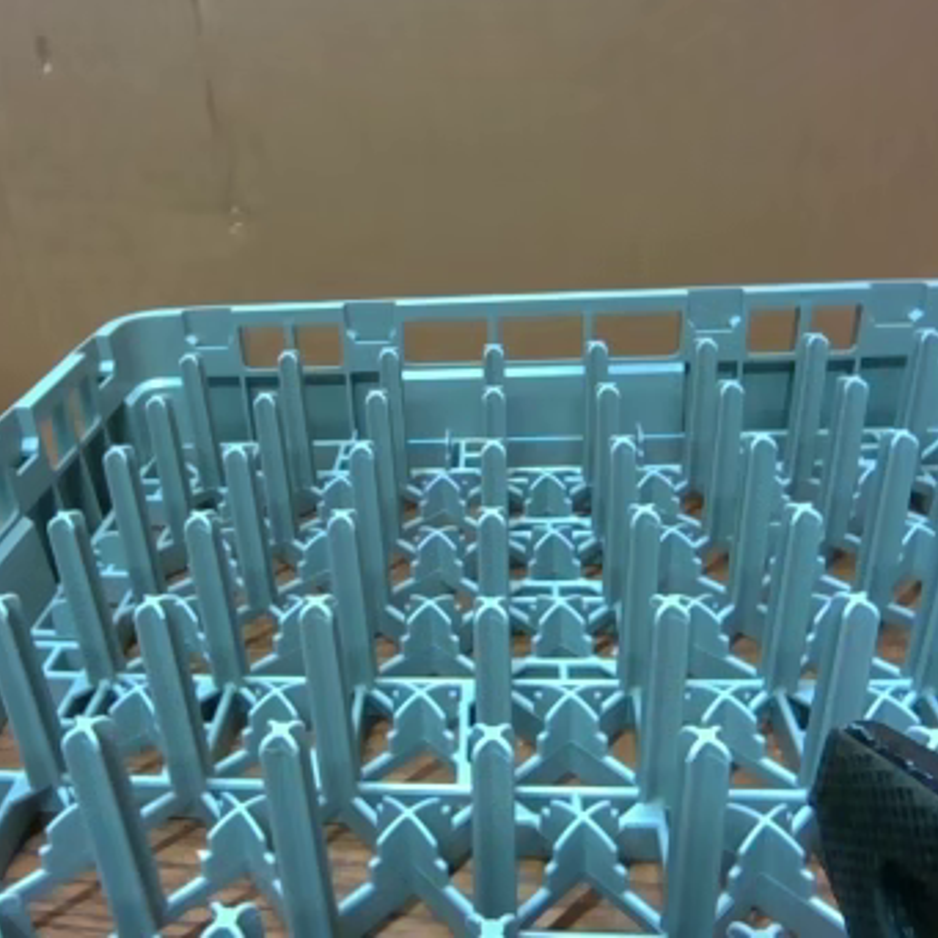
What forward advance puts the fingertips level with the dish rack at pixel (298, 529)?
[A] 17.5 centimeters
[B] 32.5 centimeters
B
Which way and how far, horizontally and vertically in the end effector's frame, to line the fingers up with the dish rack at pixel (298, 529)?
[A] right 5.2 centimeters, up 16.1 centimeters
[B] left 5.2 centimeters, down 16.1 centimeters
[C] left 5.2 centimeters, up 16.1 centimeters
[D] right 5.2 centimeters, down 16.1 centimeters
B
